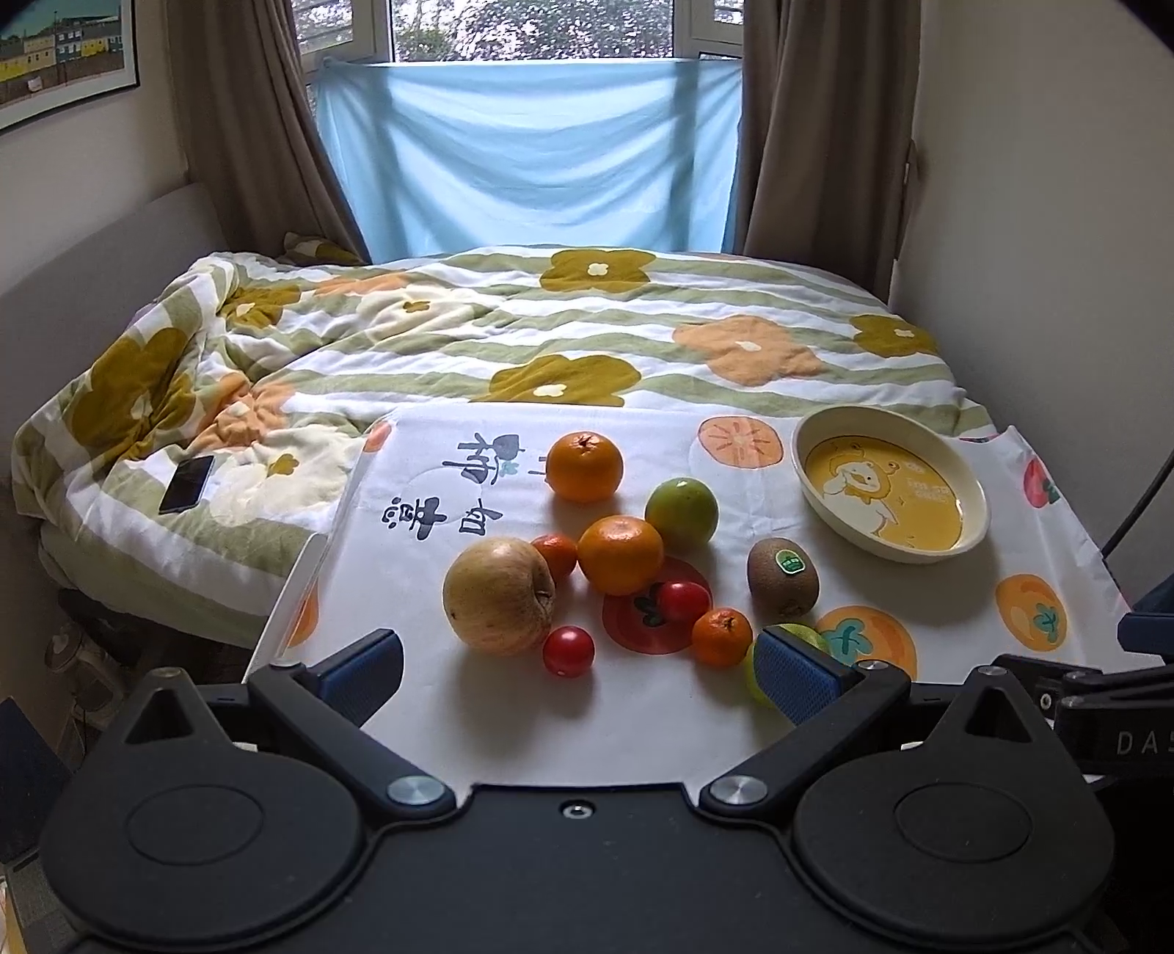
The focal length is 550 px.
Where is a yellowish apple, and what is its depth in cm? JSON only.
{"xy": [498, 594], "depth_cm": 30.6}
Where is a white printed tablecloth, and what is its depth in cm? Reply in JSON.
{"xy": [645, 732], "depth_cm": 30.4}
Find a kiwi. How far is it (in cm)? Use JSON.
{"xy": [781, 576], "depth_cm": 34.3}
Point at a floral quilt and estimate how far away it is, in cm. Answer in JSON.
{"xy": [513, 331], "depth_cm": 107.7}
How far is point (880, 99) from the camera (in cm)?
104.0
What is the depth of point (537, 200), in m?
1.515
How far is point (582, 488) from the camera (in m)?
0.421
